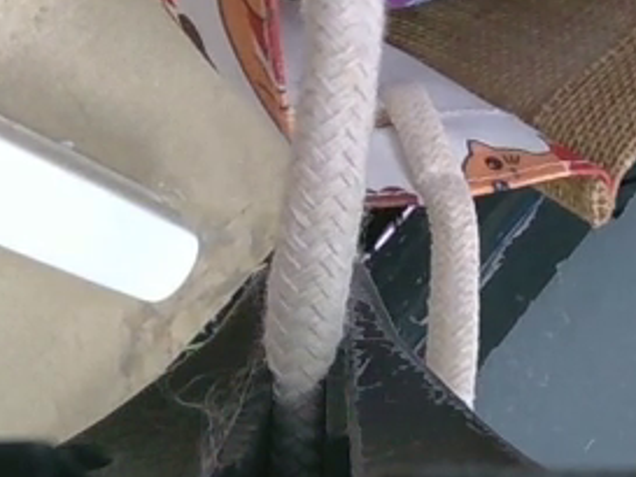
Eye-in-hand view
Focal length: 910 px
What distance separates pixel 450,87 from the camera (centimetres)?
22.8 cm
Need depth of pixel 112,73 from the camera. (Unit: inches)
11.4 in
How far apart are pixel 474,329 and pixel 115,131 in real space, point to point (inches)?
6.4 in
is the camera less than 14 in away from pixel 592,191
yep
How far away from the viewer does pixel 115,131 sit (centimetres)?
29.9 cm
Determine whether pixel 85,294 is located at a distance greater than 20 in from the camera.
nope
